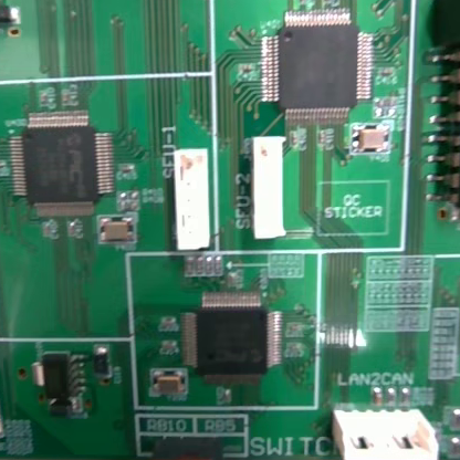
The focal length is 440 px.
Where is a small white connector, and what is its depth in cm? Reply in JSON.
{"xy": [355, 436], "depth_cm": 5.9}
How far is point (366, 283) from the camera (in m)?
0.06
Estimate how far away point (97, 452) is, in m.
0.07
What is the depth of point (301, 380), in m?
0.06
